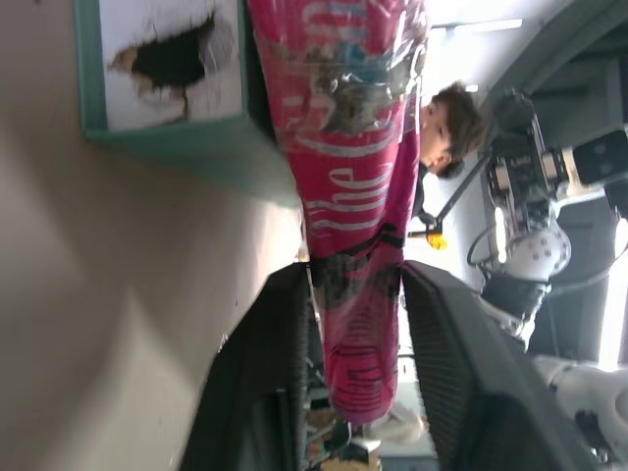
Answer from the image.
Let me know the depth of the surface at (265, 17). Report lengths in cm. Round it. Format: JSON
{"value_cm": 6}

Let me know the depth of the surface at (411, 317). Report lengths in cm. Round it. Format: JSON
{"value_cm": 9}

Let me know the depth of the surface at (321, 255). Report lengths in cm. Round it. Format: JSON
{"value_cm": 9}

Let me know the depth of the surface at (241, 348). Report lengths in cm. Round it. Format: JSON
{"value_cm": 7}

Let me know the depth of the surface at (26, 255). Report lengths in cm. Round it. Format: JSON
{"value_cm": 6}

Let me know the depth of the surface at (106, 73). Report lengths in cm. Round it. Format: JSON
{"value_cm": 8}

